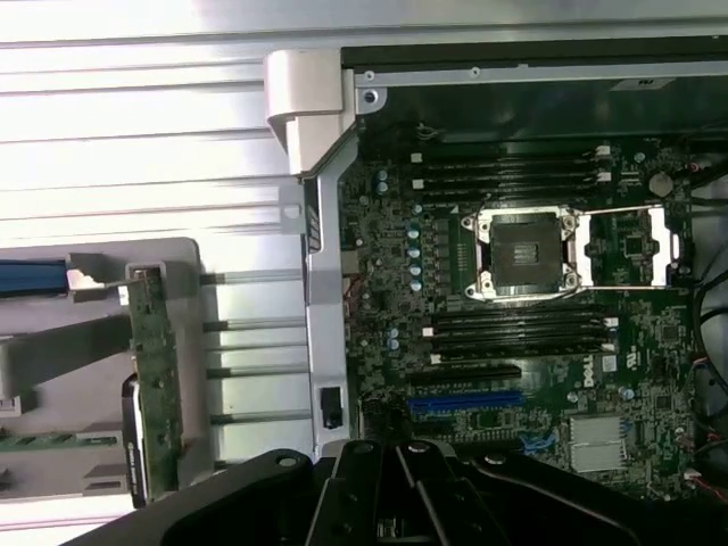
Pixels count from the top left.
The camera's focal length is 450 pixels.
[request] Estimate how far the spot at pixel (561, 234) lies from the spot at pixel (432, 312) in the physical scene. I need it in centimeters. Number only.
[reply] 12.2
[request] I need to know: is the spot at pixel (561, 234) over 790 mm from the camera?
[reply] No.
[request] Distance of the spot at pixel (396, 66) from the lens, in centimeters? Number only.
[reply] 20.9
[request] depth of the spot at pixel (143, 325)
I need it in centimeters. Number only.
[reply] 30.3
